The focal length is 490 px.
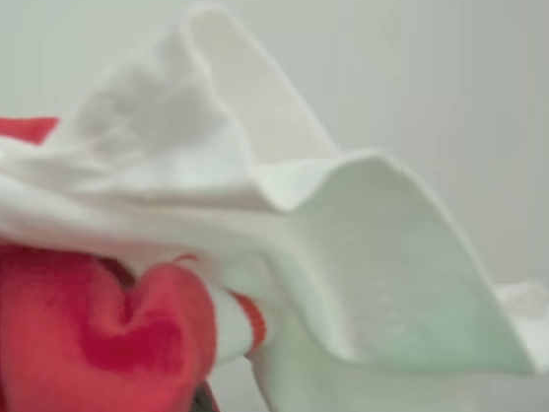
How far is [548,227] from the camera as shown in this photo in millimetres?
849

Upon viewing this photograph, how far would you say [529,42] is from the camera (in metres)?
0.771

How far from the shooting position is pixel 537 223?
0.840 m

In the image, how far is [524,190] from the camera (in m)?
0.819

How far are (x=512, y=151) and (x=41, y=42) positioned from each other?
0.647 metres

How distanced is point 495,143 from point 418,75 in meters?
0.158

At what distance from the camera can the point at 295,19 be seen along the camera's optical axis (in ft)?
2.118

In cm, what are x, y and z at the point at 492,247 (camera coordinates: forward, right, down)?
(81.0, 31.4, 6.7)

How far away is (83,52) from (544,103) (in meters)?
0.628

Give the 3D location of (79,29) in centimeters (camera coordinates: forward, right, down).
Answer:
(54.5, -21.7, -20.0)

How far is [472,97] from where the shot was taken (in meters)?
0.755

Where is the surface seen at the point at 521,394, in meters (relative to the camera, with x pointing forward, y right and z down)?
(0.894, 0.418, 0.325)

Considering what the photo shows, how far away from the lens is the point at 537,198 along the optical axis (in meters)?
0.829

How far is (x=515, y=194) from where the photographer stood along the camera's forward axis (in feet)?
2.670

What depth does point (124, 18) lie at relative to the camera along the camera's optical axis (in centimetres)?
56.5

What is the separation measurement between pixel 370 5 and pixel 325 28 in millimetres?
62
